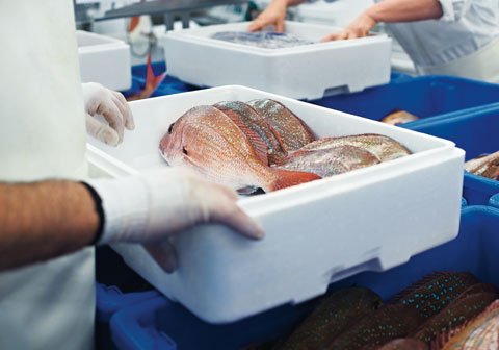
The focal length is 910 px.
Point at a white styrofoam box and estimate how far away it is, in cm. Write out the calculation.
Location: (294, 214)
Endpoints: (116, 245), (460, 204)
Size in pixels = sqrt((460 - 116)^2 + (245 - 204)^2) = 346 px
Real size ≈ 53.4 cm
Depth = focal length * real size / size in pixels = 910 * 53.4 / 346 = 140.4 cm
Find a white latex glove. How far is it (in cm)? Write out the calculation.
Location: (165, 209)
Endpoints: (103, 207), (261, 228)
Size in pixels = sqrt((261 - 103)^2 + (228 - 207)^2) = 159 px
Real size ≈ 22.8 cm
Depth = focal length * real size / size in pixels = 910 * 22.8 / 159 = 130.5 cm
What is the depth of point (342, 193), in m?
1.373
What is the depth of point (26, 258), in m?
1.248
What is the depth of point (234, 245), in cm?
130.9
